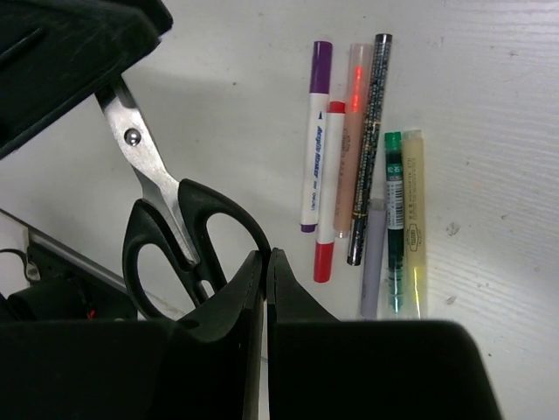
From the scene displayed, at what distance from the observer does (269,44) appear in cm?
23.1

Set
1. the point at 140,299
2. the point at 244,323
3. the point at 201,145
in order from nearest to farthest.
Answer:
the point at 244,323, the point at 140,299, the point at 201,145

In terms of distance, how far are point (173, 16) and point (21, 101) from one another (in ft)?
0.565

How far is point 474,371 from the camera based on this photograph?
0.031m

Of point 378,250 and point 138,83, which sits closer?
point 378,250

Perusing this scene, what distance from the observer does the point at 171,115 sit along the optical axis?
0.285 meters

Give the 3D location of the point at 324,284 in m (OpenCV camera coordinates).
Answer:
(0.032, 0.053, 0.253)

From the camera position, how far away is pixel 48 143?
376 mm

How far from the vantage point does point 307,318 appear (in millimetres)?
78

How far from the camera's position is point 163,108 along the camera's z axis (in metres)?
0.287

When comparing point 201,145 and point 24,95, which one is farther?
point 201,145

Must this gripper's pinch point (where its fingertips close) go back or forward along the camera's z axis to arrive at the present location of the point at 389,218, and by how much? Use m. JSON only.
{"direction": "forward", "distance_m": 0.064}

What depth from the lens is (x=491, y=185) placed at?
0.190 meters

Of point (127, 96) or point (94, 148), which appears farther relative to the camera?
point (94, 148)

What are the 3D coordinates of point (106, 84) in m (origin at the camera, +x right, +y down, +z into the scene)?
(-0.066, -0.049, 0.130)

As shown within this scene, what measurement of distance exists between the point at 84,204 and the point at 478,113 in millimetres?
372

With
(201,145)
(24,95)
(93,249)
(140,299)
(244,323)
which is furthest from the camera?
(93,249)

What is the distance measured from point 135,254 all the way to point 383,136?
154mm

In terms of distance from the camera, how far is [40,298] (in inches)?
13.92

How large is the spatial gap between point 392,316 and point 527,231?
9.6 cm

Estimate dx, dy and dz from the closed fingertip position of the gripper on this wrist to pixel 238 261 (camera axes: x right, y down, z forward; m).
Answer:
(-0.031, 0.021, 0.139)

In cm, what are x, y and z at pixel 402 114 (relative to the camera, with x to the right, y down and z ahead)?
(7.1, -5.8, 20.3)

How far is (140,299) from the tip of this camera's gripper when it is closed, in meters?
0.062

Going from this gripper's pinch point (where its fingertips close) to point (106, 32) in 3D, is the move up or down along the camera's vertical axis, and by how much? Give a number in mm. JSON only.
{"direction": "up", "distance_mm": 83}

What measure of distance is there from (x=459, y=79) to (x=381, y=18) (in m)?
0.056

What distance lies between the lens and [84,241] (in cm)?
38.6

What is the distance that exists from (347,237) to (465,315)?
8.7cm
